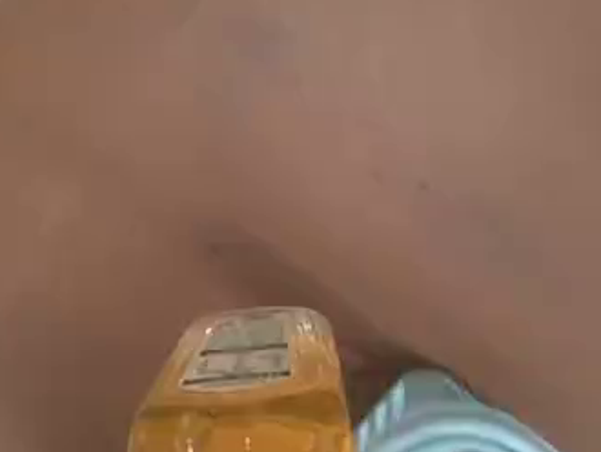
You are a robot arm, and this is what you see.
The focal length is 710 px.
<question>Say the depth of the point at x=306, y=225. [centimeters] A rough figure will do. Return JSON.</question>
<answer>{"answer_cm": 52}</answer>
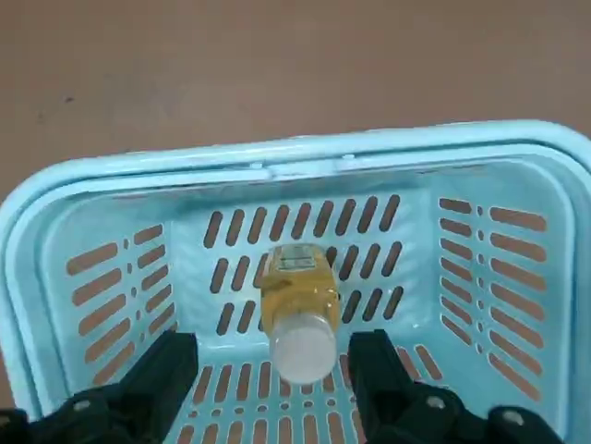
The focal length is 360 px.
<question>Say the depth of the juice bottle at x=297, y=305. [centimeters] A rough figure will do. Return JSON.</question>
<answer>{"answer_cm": 23}</answer>
